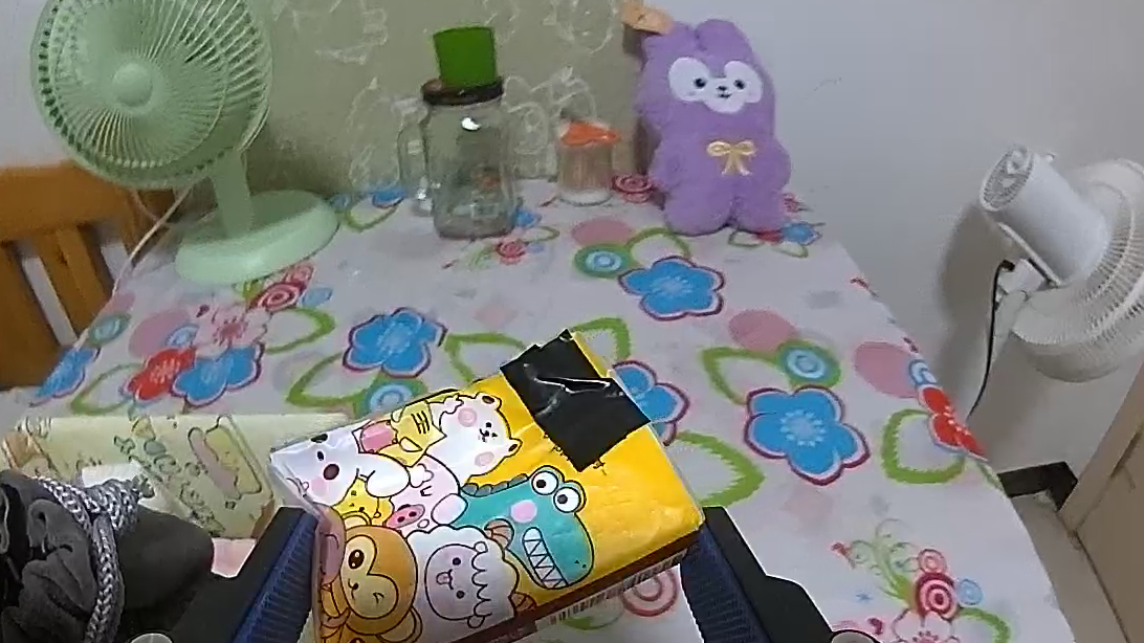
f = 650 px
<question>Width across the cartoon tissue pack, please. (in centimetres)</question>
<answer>6.8</answer>
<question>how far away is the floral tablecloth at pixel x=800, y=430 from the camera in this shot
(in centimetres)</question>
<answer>36.2</answer>
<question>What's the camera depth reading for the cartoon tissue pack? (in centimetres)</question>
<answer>11.2</answer>
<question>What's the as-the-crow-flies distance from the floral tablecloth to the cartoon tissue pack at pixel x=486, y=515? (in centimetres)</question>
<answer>31.2</answer>
